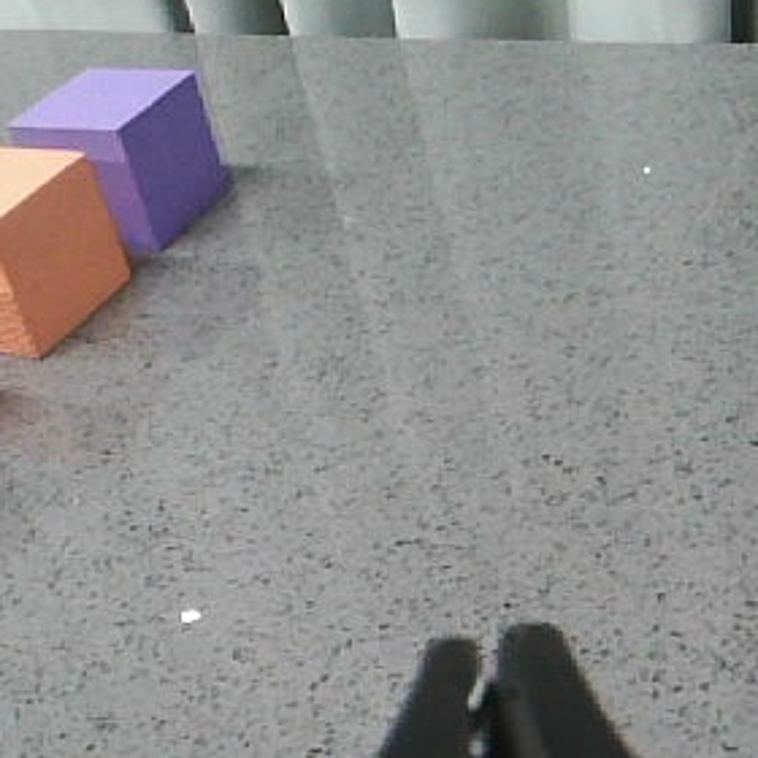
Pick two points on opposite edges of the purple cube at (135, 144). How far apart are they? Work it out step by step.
Physical size ≈ 8.2 cm
Endpoints: (76, 76), (197, 215)
Size in the image = sqrt((197 - 76)^2 + (215 - 76)^2) = 184 px
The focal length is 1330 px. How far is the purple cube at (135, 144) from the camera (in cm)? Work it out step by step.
Distance from the camera = focal length * physical size / size in the image = 1330 * 8.2 / 184 = 59.3 cm
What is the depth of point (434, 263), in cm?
54.2
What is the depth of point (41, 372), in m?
0.520
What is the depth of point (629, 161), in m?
0.589
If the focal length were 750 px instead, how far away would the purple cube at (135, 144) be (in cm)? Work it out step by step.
Distance from the camera = focal length * physical size / size in the image = 750 * 8.2 / 184 = 33.4 cm
